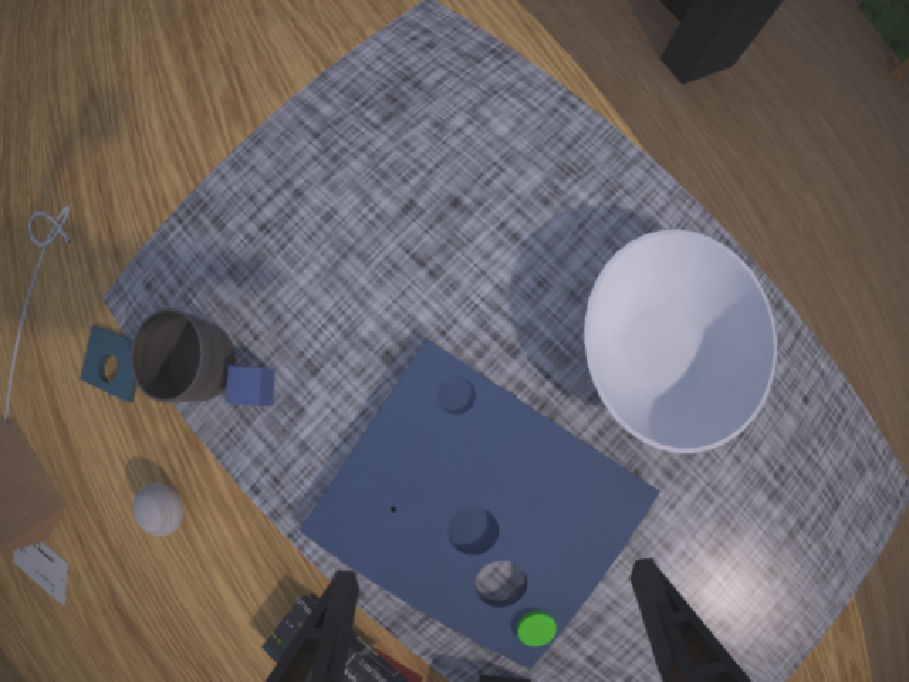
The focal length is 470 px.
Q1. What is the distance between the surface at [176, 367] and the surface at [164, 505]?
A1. 103mm

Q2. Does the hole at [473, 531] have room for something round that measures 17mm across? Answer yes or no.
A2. yes

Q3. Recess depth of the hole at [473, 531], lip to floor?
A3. 9mm

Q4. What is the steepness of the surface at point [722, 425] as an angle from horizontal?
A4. 66 deg

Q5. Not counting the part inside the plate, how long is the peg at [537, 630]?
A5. 6mm

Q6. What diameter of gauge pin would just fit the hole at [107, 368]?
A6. 24mm

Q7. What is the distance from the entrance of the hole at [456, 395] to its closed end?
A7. 4mm

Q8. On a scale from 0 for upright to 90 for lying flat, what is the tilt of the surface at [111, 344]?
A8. 90 deg

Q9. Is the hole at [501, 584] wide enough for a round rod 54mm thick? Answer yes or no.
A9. no

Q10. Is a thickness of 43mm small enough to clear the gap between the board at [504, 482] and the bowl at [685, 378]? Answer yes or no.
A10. no

